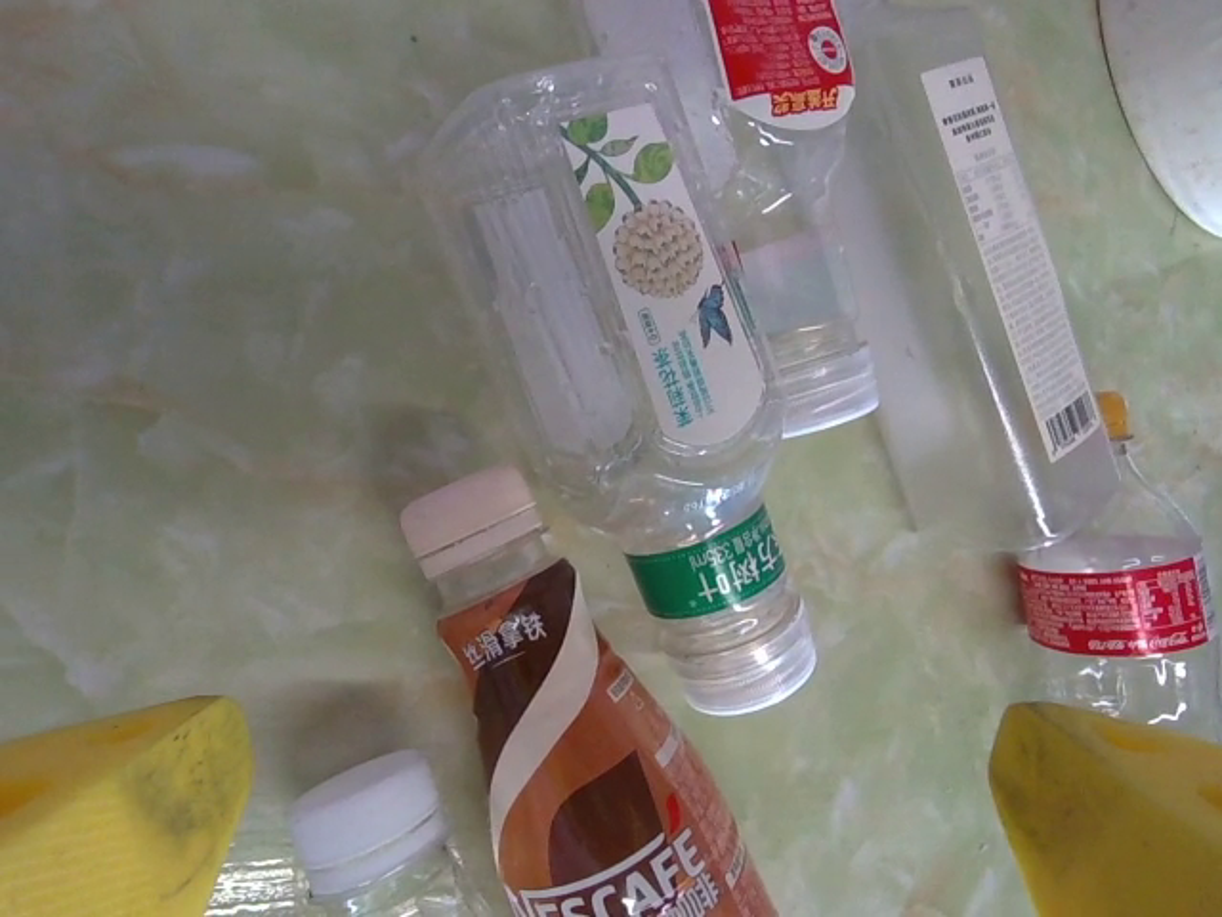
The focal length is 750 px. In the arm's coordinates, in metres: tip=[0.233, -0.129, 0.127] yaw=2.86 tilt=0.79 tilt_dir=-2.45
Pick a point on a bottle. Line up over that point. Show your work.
Bottle: at (1117, 606)
Going straight down, the gripper lands at: (406, 616)
Offset right in the picture ~ 0.240 m
Offset up in the picture ~ 0.000 m
Picture right, in the arm's axes = (cos(yaw), sin(yaw)) = (cos(2.86), sin(2.86)) = (-0.961, 0.278)
Picture up, in the arm's axes = (-sin(yaw), cos(yaw)) = (-0.278, -0.961)
Move = offset right * picture right + offset up * picture up = 0.240 * (-0.961, 0.278) + 0.000 * (-0.278, -0.961) = (-0.231, 0.067) m
Target = tip + move = (0.233, -0.129) + (-0.231, 0.067) = (0.002, -0.062) m
Distance to move = sqrt((-0.231)**2 + 0.067**2) = 0.241 m
Lined up before moving (within 0.02 m)? 0.241 >= 0.02, so no
